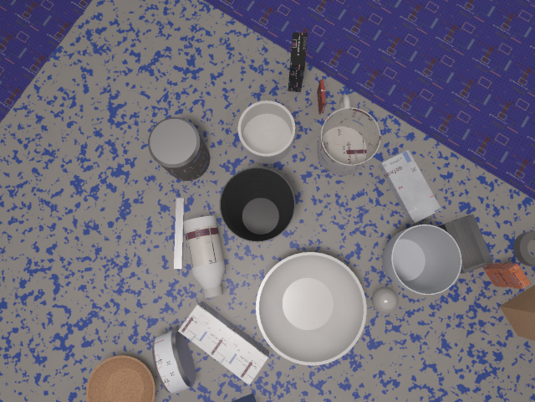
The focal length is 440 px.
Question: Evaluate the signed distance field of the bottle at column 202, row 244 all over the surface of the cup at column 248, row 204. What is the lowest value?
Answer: 33 millimeters

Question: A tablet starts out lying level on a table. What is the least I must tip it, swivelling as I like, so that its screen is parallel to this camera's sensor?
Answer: 8 degrees

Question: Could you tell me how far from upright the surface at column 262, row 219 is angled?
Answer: 90 degrees

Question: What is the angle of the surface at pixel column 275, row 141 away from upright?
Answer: 90 degrees

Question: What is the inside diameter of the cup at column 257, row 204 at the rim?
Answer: 95 millimeters

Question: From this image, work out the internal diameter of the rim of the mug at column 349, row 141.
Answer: 84 millimeters

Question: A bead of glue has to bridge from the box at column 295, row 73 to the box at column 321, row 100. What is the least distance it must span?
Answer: 27 millimeters

